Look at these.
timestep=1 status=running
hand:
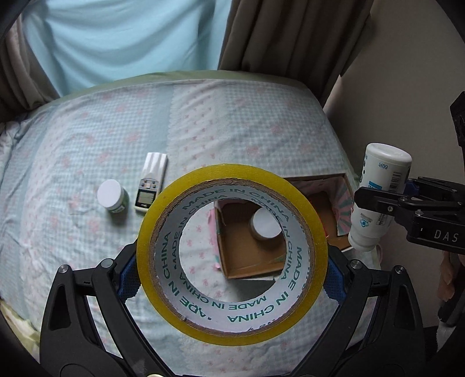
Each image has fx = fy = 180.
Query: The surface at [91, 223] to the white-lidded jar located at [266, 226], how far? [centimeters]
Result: approx. 42.9 centimetres
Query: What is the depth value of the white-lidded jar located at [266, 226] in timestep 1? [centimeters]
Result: approx. 35.7 centimetres
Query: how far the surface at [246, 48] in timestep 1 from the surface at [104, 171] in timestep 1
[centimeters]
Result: approx. 70.9 centimetres
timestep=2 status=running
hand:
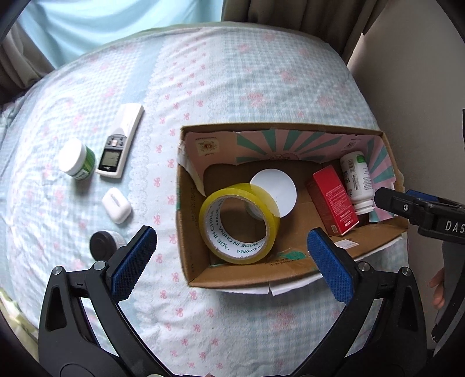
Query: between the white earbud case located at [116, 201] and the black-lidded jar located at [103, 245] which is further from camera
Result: the white earbud case
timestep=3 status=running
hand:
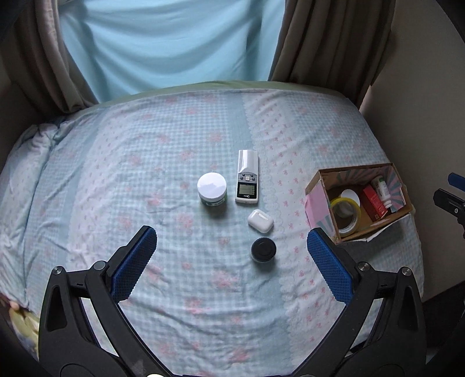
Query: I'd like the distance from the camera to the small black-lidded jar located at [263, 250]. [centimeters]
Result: approx. 34.5 centimetres
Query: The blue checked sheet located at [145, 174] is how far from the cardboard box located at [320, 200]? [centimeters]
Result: approx. 46.4 centimetres
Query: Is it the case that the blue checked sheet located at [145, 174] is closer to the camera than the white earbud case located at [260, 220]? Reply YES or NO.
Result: NO
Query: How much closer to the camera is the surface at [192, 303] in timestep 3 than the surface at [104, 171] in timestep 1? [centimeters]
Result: 9.5 centimetres
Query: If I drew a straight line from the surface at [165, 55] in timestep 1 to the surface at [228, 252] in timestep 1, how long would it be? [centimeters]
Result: approx. 94.7 centimetres
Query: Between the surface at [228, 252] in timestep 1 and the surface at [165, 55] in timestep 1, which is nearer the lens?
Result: the surface at [228, 252] in timestep 1
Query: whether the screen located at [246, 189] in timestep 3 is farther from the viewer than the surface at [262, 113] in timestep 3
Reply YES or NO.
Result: NO
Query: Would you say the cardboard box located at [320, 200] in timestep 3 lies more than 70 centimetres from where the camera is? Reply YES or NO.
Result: NO
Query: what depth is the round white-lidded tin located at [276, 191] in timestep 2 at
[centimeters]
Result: approx. 23.2 centimetres
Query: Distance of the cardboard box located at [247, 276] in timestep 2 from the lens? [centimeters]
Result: approx. 16.3 centimetres
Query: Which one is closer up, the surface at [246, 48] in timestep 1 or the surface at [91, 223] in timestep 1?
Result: the surface at [91, 223] in timestep 1
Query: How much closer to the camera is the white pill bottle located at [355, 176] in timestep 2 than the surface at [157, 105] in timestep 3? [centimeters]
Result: 38.6 centimetres
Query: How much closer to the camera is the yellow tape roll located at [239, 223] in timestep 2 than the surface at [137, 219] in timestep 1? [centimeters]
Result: 11.3 centimetres
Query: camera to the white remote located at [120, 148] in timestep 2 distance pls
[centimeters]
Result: approx. 27.5 centimetres
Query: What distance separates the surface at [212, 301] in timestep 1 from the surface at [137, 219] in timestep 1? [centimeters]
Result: approx. 34.7 centimetres
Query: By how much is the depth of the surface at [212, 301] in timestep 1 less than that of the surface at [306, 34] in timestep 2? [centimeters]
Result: 39.6 centimetres
